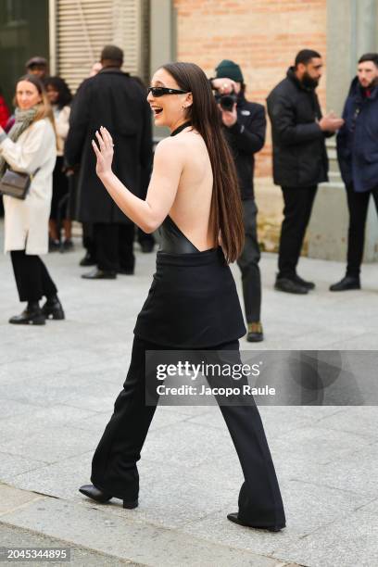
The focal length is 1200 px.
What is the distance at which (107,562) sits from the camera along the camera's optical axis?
439 centimetres

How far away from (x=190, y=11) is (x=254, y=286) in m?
5.70

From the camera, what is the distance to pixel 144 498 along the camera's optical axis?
5.11 meters

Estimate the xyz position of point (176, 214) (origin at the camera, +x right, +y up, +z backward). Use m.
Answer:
(-0.05, 0.26, -4.60)

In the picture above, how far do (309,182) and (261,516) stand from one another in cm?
610

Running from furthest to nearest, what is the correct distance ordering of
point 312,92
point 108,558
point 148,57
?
1. point 148,57
2. point 312,92
3. point 108,558

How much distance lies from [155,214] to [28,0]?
40.0ft

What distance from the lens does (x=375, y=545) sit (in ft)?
14.9

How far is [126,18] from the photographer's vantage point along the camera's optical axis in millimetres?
13688

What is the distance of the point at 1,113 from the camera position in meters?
14.6

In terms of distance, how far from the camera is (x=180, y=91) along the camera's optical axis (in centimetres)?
456

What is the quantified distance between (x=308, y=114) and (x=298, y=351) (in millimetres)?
2874

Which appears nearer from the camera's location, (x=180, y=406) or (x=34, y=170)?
(x=180, y=406)

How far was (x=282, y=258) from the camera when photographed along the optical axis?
418 inches

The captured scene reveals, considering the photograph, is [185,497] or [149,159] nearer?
[185,497]

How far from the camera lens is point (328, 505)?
5.01m

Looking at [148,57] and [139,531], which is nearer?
[139,531]

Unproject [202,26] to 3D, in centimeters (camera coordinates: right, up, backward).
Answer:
(15, 281, -1313)

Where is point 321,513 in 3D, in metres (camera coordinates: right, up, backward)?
(0.54, -0.94, -4.91)

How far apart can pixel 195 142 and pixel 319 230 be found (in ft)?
25.6

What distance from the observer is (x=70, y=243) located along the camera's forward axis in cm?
1325

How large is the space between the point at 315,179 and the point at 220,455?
203 inches

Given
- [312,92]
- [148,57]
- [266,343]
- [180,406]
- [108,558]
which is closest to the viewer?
[108,558]
